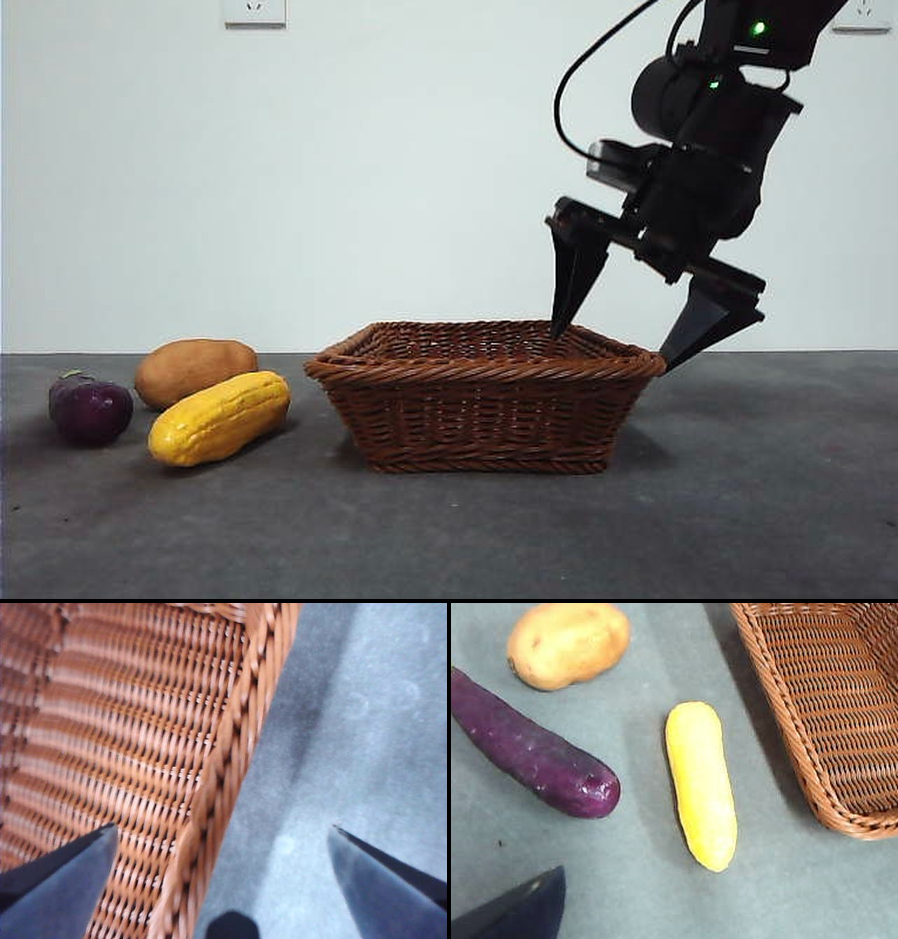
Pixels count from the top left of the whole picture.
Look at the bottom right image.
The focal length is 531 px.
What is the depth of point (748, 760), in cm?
44.4
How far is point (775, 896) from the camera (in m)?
0.39
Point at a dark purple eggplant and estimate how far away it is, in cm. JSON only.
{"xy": [520, 740], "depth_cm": 35.1}
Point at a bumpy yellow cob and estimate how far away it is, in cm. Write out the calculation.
Location: (701, 784)
Opposite edges: (688, 701), (716, 871)
Apparent size = sqrt((716 - 688)^2 + (871 - 701)^2) = 172 px
Physical size ≈ 13.2 cm
Distance = focal length * physical size / apparent size = 531 * 13.2 / 172 = 40.8 cm
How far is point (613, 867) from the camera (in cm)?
36.2
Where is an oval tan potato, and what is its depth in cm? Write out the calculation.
Location: (567, 641)
Opposite edges: (507, 659), (628, 620)
Apparent size = sqrt((628 - 507)^2 + (659 - 620)^2) = 127 px
Physical size ≈ 9.4 cm
Distance = focal length * physical size / apparent size = 531 * 9.4 / 127 = 39.3 cm
